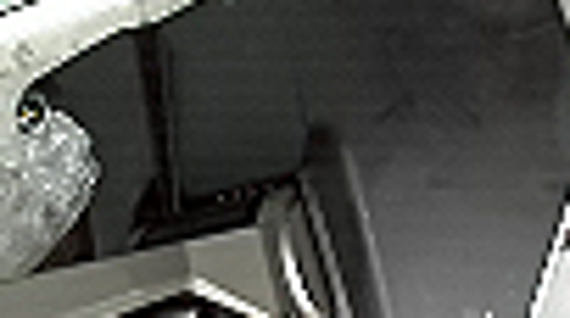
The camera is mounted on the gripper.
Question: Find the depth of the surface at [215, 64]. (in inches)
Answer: Close to 20.6 inches.

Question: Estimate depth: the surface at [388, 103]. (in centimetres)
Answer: About 43.8 centimetres.

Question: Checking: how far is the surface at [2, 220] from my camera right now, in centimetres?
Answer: Close to 34.9 centimetres.

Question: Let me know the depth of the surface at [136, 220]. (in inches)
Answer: I'd say 21.0 inches.

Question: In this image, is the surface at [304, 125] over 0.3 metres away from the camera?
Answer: Yes

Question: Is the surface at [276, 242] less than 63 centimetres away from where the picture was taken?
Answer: Yes

